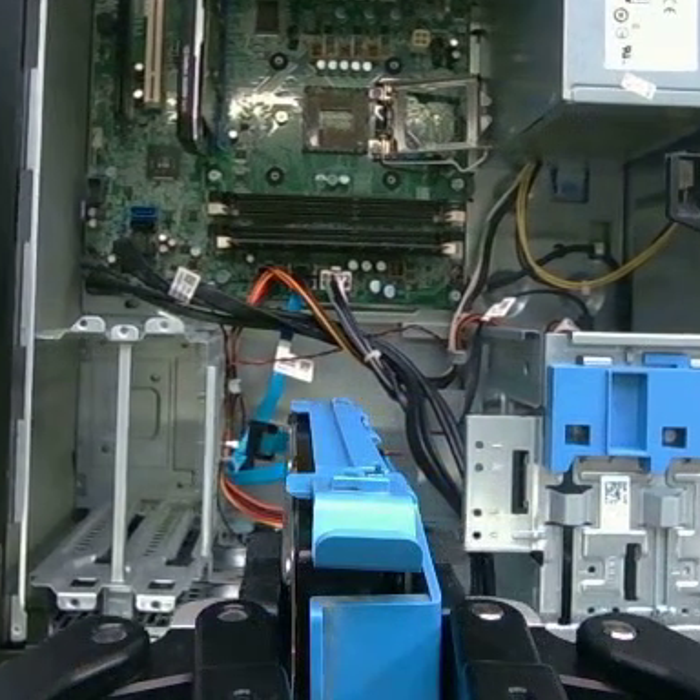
How wide do my fingers need to spread to hold the square chip at column 334, row 112 (centimeters)? Just the number. 4.2
How far is the green motherboard at column 228, row 179 away from the square chip at column 334, row 112 (centimeters)? Just the number. 8.1
distance camera the square chip at column 334, row 112
Report lengths in centimeters. Just the number. 46.5
